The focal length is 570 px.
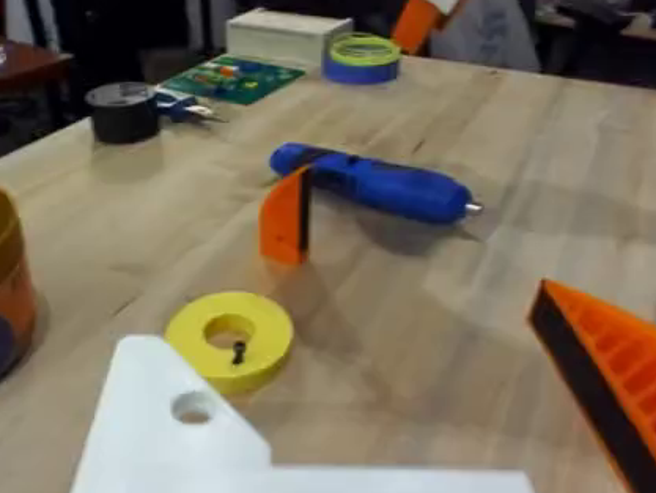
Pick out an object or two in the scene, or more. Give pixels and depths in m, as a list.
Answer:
- small dark screw (238, 353): 0.371 m

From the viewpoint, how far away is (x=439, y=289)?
47.0 centimetres

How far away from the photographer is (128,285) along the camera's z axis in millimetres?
456

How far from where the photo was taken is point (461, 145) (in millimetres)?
702

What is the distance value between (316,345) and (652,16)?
156.7 centimetres

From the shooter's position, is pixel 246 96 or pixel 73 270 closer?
pixel 73 270

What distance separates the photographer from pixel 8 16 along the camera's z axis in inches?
128.32

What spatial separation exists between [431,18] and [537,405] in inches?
9.99

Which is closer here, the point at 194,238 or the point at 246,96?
the point at 194,238

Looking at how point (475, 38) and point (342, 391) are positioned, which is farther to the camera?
point (475, 38)

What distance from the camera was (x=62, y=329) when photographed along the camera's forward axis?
1.342 ft

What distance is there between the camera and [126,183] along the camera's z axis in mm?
603

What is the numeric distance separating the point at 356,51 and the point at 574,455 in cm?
71.1

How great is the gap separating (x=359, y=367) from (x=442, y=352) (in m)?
0.062

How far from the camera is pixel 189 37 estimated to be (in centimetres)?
250.1

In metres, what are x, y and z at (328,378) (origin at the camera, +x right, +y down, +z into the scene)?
(0.000, 0.089, 0.383)

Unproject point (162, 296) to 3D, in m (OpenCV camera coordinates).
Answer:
(-0.132, 0.040, 0.446)

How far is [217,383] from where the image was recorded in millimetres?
359
